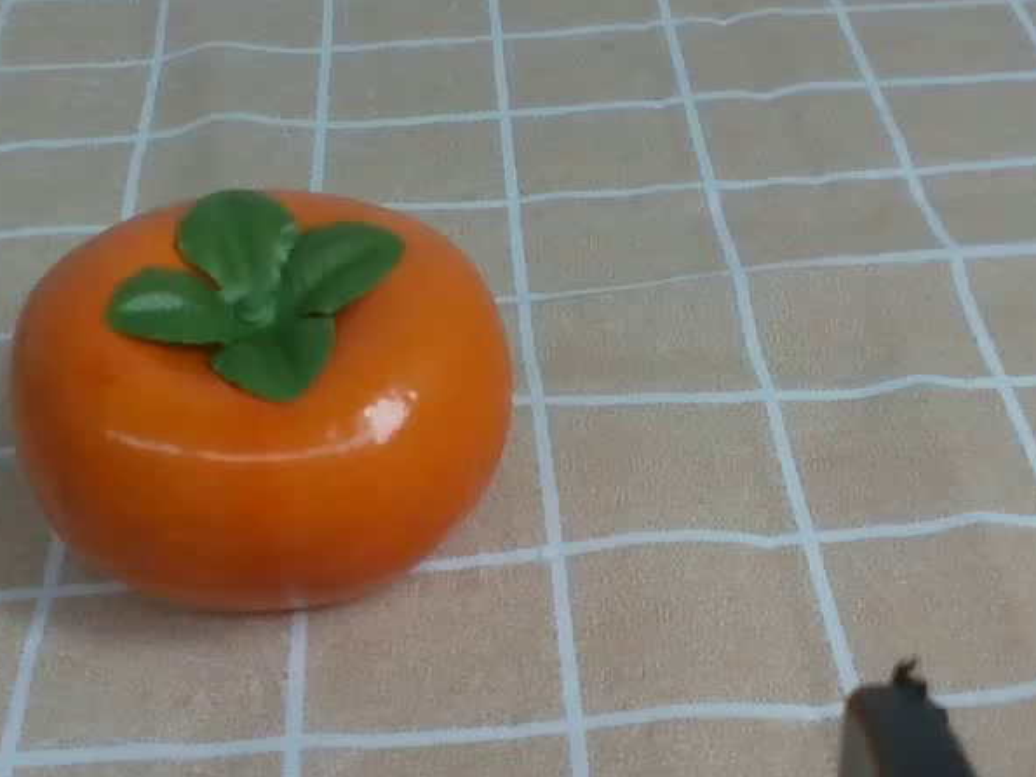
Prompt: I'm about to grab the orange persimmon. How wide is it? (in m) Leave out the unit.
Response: 0.086

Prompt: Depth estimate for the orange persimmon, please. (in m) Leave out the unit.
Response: 0.253

